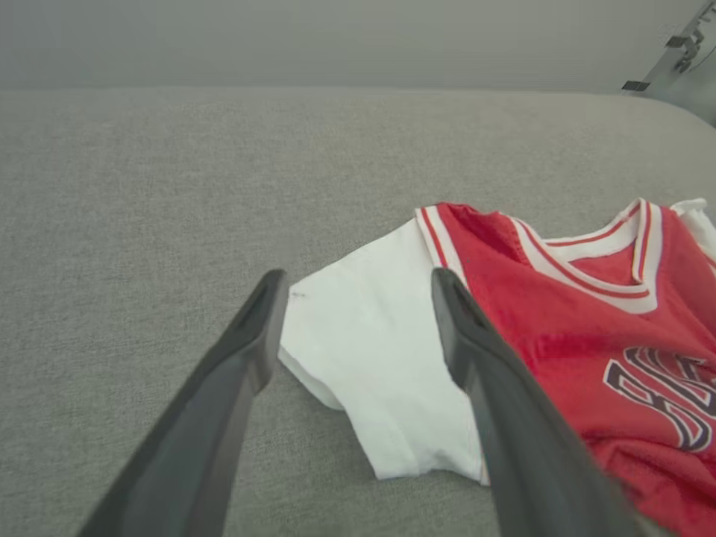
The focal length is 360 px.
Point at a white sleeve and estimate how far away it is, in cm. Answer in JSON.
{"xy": [362, 355], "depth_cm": 18.6}
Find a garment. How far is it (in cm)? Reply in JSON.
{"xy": [654, 330], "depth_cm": 20.6}
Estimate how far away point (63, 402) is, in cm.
16.1
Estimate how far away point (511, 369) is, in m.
0.071
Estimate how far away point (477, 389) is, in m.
0.074
